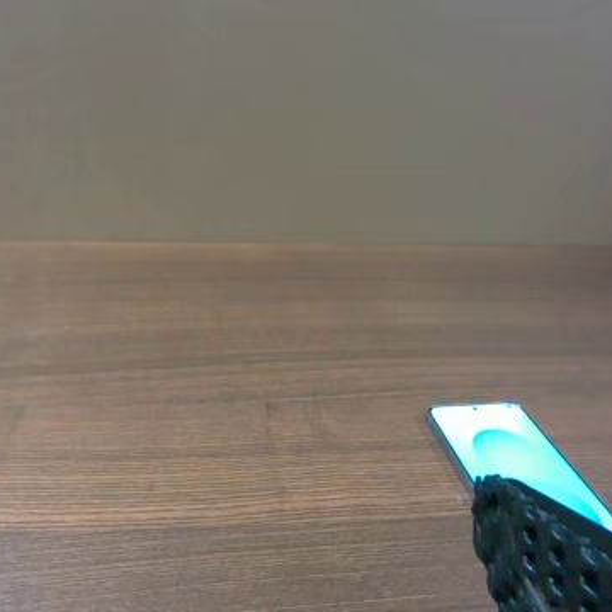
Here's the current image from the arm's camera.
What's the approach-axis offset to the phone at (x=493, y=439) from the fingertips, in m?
About 0.213 m.
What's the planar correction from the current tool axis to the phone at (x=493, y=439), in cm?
The gripper should go 17.3 cm right and 16.2 cm down.
